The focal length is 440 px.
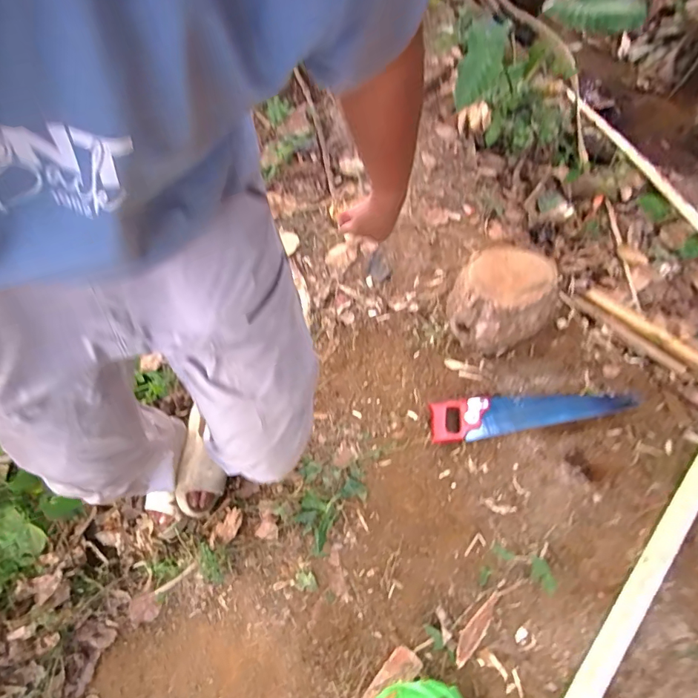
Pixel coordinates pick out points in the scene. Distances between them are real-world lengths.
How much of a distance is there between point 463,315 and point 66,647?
3.918 feet

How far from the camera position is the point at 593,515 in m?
0.881

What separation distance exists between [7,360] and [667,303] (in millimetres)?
1657

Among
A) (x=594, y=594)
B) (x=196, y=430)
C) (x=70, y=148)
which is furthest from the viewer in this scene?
(x=196, y=430)

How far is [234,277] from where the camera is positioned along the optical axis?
51.0cm

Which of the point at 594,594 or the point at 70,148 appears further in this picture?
the point at 594,594

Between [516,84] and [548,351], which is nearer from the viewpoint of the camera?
[548,351]

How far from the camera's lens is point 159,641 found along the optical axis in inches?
36.73

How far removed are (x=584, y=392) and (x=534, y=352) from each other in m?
0.135

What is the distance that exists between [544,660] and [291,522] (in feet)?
1.739

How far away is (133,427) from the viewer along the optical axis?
25.14 inches

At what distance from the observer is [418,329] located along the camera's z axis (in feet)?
3.773

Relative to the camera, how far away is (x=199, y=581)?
93.4 cm

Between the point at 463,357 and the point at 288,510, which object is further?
the point at 463,357

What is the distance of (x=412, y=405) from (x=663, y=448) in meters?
0.534

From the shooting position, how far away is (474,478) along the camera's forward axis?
36.76 inches

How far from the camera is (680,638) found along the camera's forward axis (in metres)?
0.779

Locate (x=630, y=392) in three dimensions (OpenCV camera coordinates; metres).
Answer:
(0.625, 0.107, 1.068)

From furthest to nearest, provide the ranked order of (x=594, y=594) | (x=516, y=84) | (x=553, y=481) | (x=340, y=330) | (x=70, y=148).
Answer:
(x=516, y=84) → (x=340, y=330) → (x=553, y=481) → (x=594, y=594) → (x=70, y=148)

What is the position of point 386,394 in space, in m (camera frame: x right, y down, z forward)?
(0.083, 0.114, 1.074)

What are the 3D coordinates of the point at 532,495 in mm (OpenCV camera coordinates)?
(358, 294, 899)

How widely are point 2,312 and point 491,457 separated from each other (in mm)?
879

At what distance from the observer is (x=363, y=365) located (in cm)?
113.8
